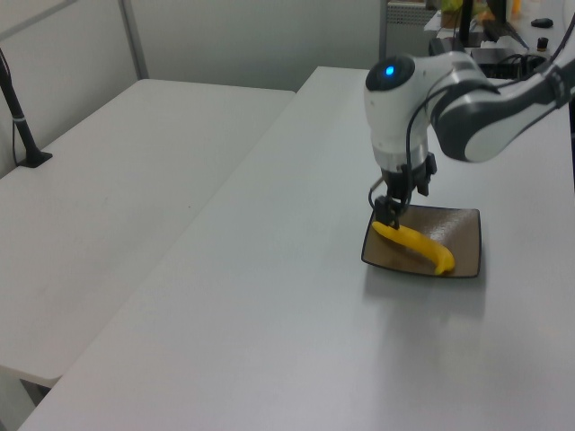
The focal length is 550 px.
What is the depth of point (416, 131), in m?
0.82
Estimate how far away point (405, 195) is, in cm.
95.7
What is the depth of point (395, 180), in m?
0.91
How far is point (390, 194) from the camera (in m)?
0.95
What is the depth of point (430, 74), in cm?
76.8
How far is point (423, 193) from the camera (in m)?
1.05
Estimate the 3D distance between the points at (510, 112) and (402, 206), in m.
0.29
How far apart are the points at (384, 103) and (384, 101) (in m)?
0.005
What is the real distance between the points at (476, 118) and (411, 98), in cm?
9.5
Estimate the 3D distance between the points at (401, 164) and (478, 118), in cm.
17.0
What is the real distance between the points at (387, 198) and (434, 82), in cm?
23.4
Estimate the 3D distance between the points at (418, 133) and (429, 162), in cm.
16.2
